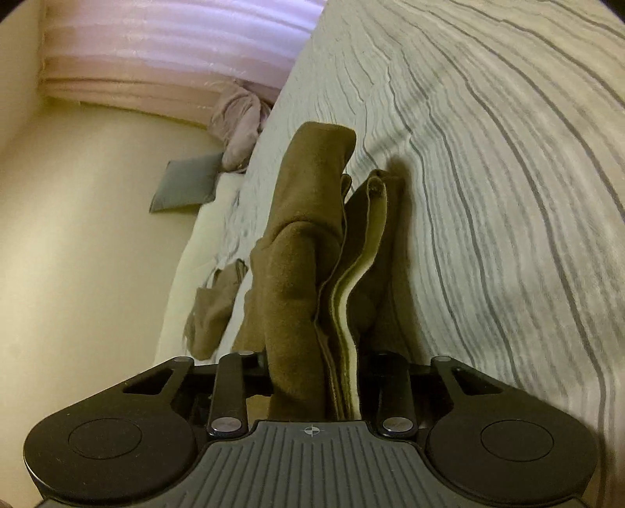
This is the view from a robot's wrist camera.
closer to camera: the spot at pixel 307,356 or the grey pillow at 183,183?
Closer: the spot at pixel 307,356

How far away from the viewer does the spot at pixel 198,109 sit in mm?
Roughly 1777 mm from the viewpoint.

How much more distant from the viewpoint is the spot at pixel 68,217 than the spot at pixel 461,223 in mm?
By about 1145 mm.

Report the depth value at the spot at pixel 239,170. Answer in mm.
The spot at pixel 239,170 sits about 1651 mm away.

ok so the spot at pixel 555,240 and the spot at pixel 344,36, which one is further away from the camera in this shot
Farther: the spot at pixel 344,36

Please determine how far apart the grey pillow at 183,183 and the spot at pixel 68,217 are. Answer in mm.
772 mm

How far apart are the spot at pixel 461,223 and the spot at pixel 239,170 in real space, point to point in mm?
Just about 1721 mm.

